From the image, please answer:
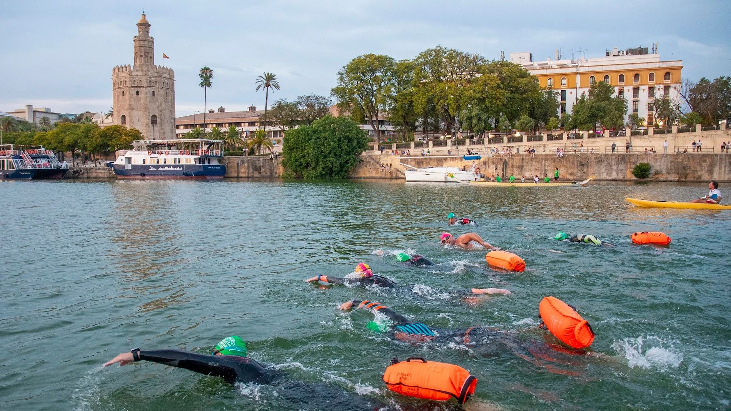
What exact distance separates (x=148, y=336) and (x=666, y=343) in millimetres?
9078

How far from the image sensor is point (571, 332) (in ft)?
26.1

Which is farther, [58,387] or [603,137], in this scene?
[603,137]

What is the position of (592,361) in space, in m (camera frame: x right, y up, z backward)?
(3.57, -2.45, -7.87)

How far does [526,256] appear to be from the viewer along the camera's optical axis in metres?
14.8

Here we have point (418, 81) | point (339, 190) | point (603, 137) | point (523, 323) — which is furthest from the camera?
point (418, 81)

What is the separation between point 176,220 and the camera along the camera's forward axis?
24.3 metres

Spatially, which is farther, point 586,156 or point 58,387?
point 586,156

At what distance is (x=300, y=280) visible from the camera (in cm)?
1274

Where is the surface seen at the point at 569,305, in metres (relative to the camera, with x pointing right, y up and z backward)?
(3.59, -1.77, -8.80)

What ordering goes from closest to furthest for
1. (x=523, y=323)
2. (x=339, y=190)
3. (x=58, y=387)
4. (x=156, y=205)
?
(x=58, y=387) → (x=523, y=323) → (x=156, y=205) → (x=339, y=190)

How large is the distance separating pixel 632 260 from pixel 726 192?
86.6 feet

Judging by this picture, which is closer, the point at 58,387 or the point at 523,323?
the point at 58,387

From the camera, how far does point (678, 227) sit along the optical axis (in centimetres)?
1948

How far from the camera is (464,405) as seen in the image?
652 cm

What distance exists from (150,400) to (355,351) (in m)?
3.19

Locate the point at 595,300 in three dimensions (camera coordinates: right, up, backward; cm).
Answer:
(495, -204, -1077)

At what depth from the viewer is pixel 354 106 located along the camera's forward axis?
70.5 meters

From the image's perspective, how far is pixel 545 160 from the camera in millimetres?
48875

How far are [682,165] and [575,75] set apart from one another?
1410 inches

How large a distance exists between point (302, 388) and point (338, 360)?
107 centimetres

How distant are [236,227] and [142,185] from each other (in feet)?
119

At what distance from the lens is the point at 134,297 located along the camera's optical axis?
11406 mm
